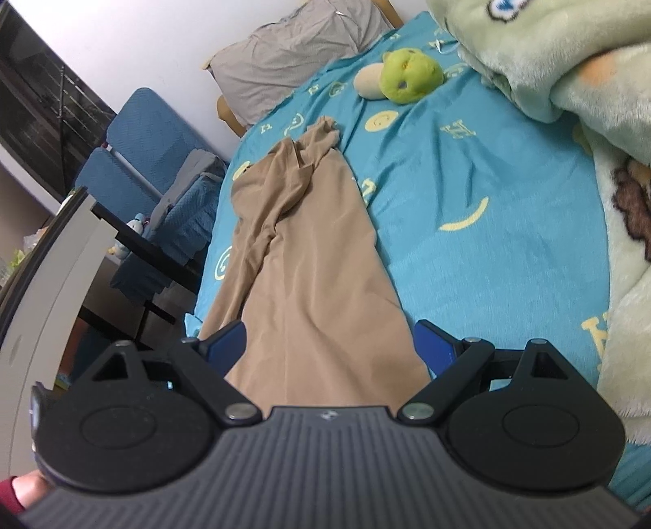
Prompt: How far is the surface at (x=373, y=60) located from the surface at (x=119, y=360) in millimeters? Tell me briefly.
Response: 877mm or so.

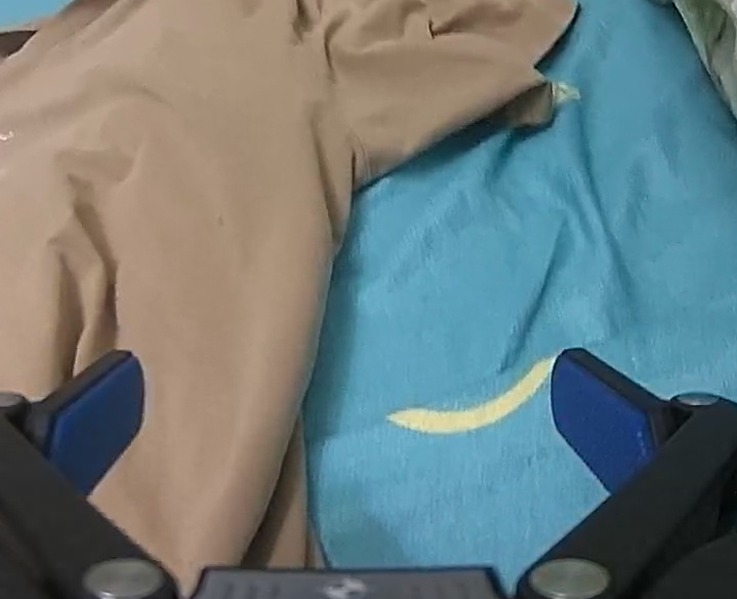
Prompt: How far is the surface at (x=242, y=101) located from the surface at (x=176, y=256) in millimeters? Tell me briefly.
Response: 97mm or so.

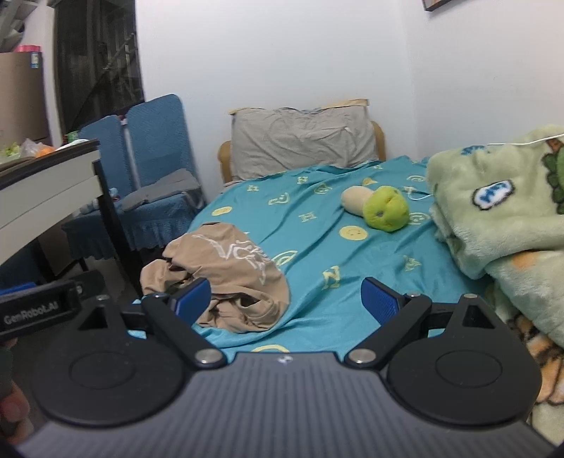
Prompt: How far is the surface at (x=131, y=70) located from the surface at (x=302, y=175) in millimeters? Tell me briefly.
Response: 1239mm or so.

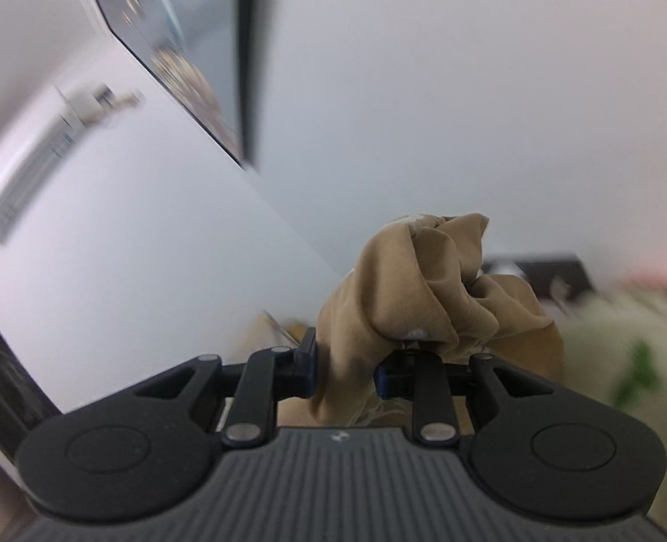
Prompt: How far is the surface at (x=182, y=151) located from the surface at (x=301, y=508) in millimeters? Tell me briefly.
Response: 1586mm or so.

